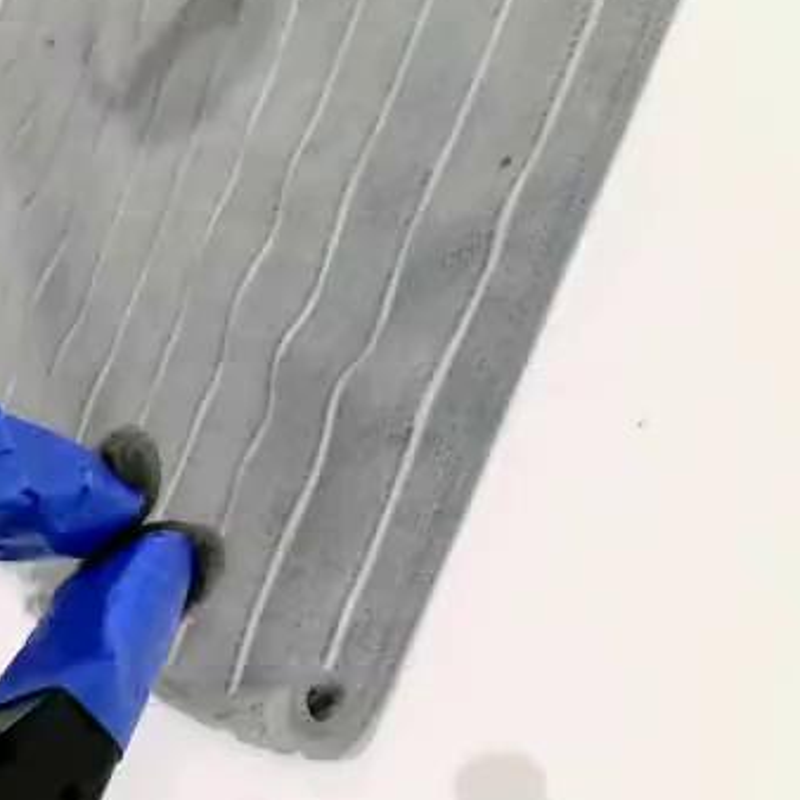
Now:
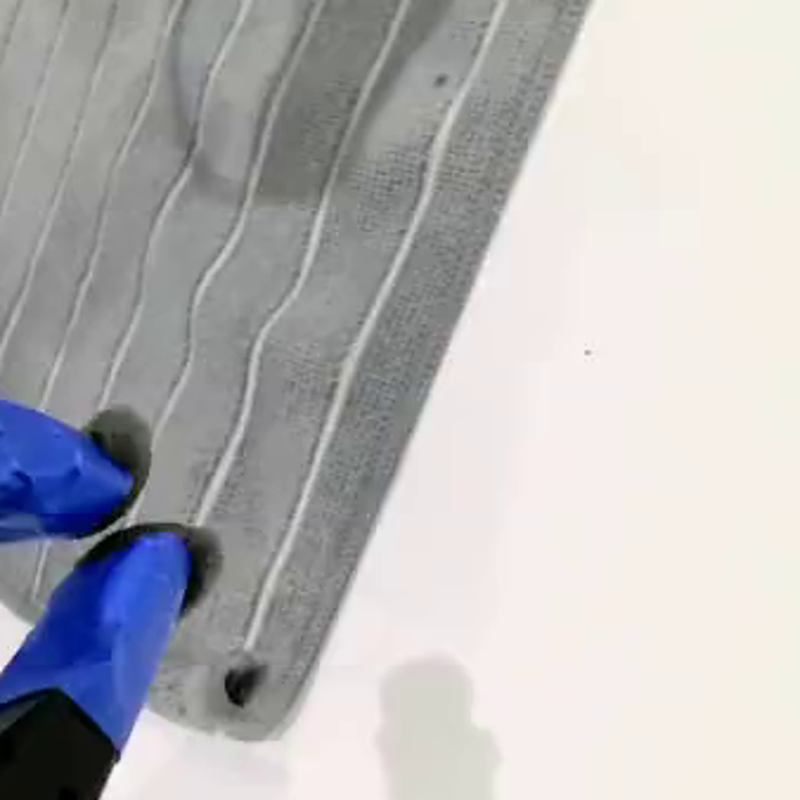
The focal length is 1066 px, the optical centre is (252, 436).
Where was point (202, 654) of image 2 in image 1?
[283, 677]
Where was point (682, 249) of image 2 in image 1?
[728, 306]
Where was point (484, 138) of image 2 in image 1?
[545, 211]
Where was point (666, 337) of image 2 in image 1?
[715, 383]
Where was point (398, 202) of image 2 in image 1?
[467, 266]
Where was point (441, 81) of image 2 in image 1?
[506, 162]
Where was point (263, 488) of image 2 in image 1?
[342, 523]
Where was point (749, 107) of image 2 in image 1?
[785, 184]
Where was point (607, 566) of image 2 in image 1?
[666, 587]
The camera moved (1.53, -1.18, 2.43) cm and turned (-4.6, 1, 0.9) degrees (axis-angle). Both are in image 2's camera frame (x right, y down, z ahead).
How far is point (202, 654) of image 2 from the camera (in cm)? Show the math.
Match in image 1: (283, 677)
Lens distortion: small
With the camera's turn undone = (283, 677) rotated by (4.6, -1, -0.9) degrees = (267, 588)
Disparity in y = 588 − 654 = -66 px
Pixels from centre = 588 − 436 = 152 px
Depth = (focal length × move down − pixels from centre × move ahead) / disparity = (1066 × (-1.18) − 152 × 2.43) / (-66) = (-1257.88 − 369.36) / (-66) = -1627.24 / (-66) = 24.7 cm
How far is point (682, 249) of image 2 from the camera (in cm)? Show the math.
Match in image 1: (728, 306)
Lens distortion: small
With the camera's turn undone = (728, 306) rotated by (4.6, -1, -0.9) degrees = (709, 212)
Disparity in y = 212 − 249 = -37 px
Pixels from centre = 212 − 436 = -224 px
Depth = (focal length × move down − pixels from centre × move ahead) / disparity = (1066 × (-1.18) − (-224) × 2.43) / (-37) = (-1257.88 − (-544.32)) / (-37) = -713.56 / (-37) = 19.3 cm
